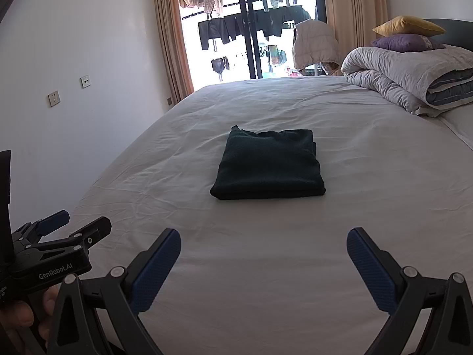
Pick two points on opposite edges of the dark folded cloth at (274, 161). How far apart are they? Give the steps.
Physical span ≈ 23.1 cm
Edges: (220, 163), (317, 160)
Apparent span = sqrt((317 - 220)^2 + (163 - 160)^2) = 97 px
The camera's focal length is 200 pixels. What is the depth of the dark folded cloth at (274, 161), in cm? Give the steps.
Depth = focal length * physical span / apparent span = 200 * 23.1 / 97 = 47.6 cm
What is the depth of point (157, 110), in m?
2.14
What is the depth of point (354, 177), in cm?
47.6
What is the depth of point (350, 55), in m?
1.32
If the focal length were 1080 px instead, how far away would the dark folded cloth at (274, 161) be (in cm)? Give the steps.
Depth = focal length * physical span / apparent span = 1080 * 23.1 / 97 = 257.2 cm
